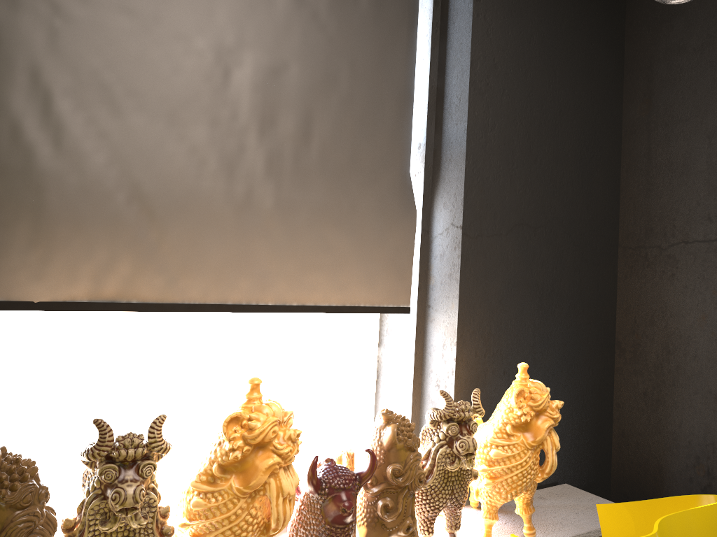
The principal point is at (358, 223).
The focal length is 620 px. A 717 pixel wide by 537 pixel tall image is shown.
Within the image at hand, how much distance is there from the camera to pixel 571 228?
3041 mm

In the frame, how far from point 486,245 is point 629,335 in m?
1.04

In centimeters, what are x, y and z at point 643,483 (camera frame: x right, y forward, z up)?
(139, 303, -127)

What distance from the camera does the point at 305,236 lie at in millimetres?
2467

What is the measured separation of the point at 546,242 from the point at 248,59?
1.60 m

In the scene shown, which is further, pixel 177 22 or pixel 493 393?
pixel 493 393

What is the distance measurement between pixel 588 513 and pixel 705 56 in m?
2.15

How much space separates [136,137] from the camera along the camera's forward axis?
2.11 m

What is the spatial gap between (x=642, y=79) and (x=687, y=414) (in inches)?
66.0

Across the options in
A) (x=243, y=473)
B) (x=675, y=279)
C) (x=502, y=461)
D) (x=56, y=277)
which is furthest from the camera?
(x=675, y=279)

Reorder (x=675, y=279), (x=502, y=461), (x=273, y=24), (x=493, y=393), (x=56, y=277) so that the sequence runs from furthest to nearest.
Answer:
1. (x=675, y=279)
2. (x=493, y=393)
3. (x=273, y=24)
4. (x=502, y=461)
5. (x=56, y=277)

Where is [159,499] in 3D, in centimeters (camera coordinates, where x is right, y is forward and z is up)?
(-50, 157, -70)

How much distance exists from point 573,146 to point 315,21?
1.43 meters

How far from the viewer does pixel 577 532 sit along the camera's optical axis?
2.37 metres

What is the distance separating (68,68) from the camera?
1.99 meters

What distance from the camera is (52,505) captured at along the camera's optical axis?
2.20 meters

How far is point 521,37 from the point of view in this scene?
2878 millimetres

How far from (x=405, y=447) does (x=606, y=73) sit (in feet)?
7.53

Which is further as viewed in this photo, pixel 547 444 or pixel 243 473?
pixel 547 444

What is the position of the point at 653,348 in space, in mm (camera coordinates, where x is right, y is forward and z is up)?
(1450, 3043, -614)

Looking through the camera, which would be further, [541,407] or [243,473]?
[541,407]

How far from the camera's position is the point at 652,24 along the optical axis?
3.20m

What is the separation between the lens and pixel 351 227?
2.58 meters
